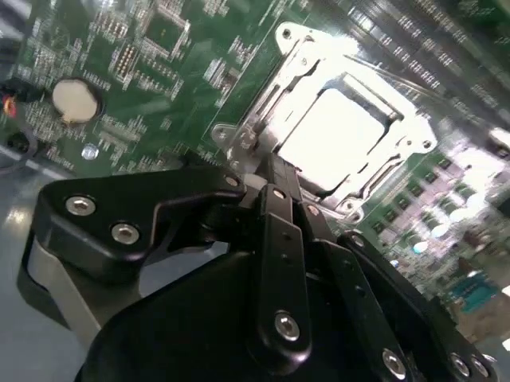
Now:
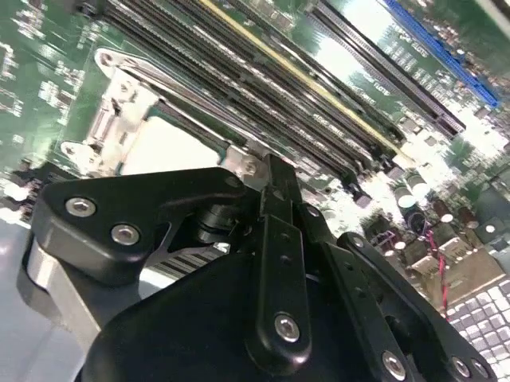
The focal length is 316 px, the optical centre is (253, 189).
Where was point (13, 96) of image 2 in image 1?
[176, 76]
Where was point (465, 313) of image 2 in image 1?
out of view
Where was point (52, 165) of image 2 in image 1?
[193, 154]
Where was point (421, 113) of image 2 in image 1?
out of view
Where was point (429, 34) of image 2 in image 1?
out of view
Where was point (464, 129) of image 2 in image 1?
out of view
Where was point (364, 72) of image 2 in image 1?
out of view
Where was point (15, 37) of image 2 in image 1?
[197, 14]
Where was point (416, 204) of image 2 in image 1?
out of view
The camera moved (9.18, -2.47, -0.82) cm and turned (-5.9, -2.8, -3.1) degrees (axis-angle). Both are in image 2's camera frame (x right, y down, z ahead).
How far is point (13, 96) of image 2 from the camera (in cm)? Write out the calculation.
Match in image 1: (176, 76)
Lens distortion: small
Without the rotation = (176, 76) rotated by (5.9, 2.8, 3.1) degrees = (196, 35)
Shift in x = 196 - 13 = 183 px
Pixels from centre = 196 - 253 = -57 px
Depth = (focal length * move right - pixels from centre * move ahead) / shift = (316 * 9.18 - (-57) * (-0.82)) / 183 = (2900.88 - 46.74) / 183 = 2854.14 / 183 = 15.6 cm
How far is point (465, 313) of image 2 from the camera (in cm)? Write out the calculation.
Match in image 1: out of view, so can't triangulate
Depth ~ 16.4 cm
